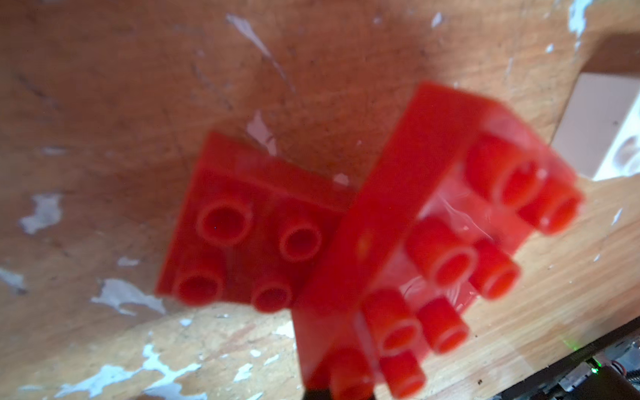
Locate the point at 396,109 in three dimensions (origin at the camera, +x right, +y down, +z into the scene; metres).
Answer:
(0.022, -0.024, 0.071)

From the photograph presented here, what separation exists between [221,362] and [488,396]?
261mm

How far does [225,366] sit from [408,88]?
0.12m

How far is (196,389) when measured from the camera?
107 mm

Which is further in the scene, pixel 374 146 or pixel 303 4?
pixel 374 146

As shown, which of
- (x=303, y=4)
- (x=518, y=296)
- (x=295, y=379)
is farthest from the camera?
(x=518, y=296)

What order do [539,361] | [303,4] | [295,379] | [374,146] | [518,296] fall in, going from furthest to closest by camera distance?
1. [539,361]
2. [518,296]
3. [295,379]
4. [374,146]
5. [303,4]

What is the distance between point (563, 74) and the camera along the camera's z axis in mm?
80

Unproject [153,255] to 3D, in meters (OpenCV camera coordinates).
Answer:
(-0.046, 0.014, 0.074)

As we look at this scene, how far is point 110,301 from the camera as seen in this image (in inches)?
3.05

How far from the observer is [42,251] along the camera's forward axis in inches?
2.62

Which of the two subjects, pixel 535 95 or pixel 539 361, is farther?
pixel 539 361

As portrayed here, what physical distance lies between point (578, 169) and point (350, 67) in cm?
9.3

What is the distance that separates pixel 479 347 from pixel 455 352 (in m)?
0.02

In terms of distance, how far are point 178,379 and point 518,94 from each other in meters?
0.15

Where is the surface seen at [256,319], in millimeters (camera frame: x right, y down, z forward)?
(-23, 42, 97)

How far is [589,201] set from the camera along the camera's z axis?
4.84 inches

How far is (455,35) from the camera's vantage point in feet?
0.21

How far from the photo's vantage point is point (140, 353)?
90 millimetres

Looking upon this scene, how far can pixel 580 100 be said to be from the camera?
0.269 feet

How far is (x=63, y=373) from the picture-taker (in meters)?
0.09

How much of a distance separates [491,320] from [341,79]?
172mm

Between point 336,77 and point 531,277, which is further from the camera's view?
point 531,277
